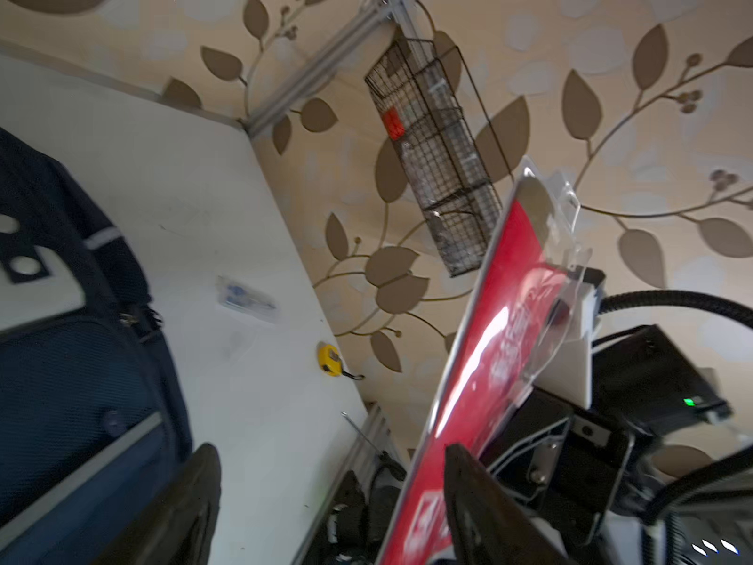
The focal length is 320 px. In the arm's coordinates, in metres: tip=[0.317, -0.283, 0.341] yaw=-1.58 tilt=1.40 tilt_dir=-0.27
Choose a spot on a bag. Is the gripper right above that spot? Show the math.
Bag: pixel (38, 434)
Going straight down, the gripper lands at: (17, 545)
Offset right in the picture ~ -0.020 m (measured parallel to the ground, though from here the point appears right of the landing spot)
Offset up in the picture ~ 0.052 m
Picture right, in the arm's axes = (cos(yaw), sin(yaw)) = (cos(-1.58), sin(-1.58)) = (-0.009, -1.000)
Picture up, in the arm's axes = (-sin(yaw), cos(yaw)) = (1.000, -0.009)
Move = offset right * picture right + offset up * picture up = -0.020 * (-0.009, -1.000) + 0.052 * (1.000, -0.009) = (0.052, 0.020) m
Target = tip + move = (0.317, -0.283) + (0.052, 0.020) = (0.369, -0.263) m
Length of the move = sqrt(0.052**2 + 0.020**2) = 0.056 m
Lined up (within 0.02 m)? 0.056 >= 0.02, so no
